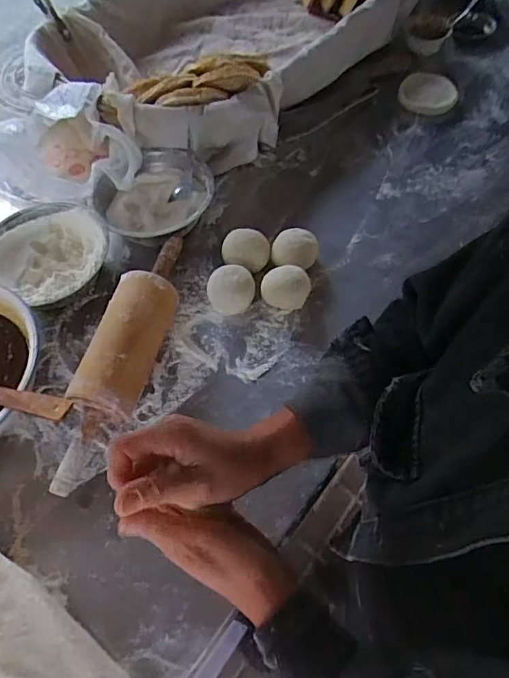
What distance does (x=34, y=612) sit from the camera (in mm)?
466

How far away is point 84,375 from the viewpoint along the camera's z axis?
0.564 metres

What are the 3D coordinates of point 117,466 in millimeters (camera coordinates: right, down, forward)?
(-95, 88, 337)

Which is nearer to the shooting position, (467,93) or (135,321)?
(135,321)

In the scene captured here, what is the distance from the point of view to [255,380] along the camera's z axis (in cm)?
64.1

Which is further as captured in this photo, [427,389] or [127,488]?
[427,389]

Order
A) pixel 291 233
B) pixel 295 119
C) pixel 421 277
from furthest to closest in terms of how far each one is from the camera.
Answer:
pixel 295 119 → pixel 291 233 → pixel 421 277

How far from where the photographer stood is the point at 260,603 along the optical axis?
325 mm

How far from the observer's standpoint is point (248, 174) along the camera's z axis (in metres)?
0.838

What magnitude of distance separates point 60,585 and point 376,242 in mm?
613

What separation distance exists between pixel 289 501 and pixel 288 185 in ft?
1.701

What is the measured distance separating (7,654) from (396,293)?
61.6cm

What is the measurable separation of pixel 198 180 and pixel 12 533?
1.786ft

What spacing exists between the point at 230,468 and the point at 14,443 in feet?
1.243

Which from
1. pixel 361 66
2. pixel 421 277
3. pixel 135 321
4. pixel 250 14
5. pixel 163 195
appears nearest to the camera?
pixel 421 277

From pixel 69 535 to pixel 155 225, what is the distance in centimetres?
44.7

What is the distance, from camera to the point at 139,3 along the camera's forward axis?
3.348 ft

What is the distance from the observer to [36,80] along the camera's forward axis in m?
0.799

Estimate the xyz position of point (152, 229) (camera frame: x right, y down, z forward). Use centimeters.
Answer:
(-15.5, -16.7, 74.9)

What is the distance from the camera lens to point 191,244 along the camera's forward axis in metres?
0.768

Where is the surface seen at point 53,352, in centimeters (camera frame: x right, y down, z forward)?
(-27.5, 1.9, 67.2)

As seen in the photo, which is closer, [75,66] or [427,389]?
[427,389]

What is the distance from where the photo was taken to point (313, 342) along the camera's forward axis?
2.193 feet
